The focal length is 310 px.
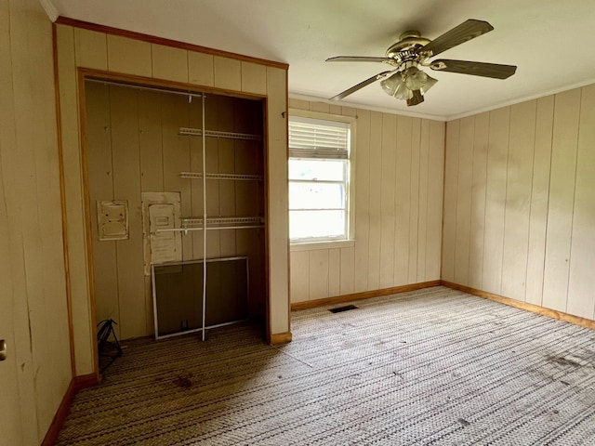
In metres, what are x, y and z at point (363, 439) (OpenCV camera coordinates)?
(0.35, 1.15, 1.64)

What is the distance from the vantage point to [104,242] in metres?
2.66

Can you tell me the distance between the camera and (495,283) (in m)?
3.88

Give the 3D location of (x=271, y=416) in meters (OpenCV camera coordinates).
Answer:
(-0.16, 1.15, 1.82)

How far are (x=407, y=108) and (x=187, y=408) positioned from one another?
388 centimetres

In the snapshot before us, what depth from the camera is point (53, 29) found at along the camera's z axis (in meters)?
1.87

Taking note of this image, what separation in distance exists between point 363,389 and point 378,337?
0.84m

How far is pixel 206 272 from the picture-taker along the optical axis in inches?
120

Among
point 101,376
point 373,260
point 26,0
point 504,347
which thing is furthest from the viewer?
point 373,260

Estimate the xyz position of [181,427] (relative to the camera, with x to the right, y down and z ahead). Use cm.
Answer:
(-65, 115, 173)

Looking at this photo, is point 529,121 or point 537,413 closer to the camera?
point 537,413

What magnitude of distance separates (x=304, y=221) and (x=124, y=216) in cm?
183

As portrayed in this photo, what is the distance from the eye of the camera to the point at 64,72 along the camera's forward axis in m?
1.92

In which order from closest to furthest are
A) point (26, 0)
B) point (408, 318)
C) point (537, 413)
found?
point (26, 0)
point (537, 413)
point (408, 318)

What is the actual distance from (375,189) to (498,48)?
6.22ft

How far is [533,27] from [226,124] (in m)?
2.48

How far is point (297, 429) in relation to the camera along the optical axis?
1723 mm

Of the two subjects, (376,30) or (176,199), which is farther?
(176,199)

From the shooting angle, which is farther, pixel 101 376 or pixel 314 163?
pixel 314 163

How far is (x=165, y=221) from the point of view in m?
2.85

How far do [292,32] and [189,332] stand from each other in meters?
2.67

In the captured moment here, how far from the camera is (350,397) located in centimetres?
201

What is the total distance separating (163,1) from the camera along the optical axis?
1.74m
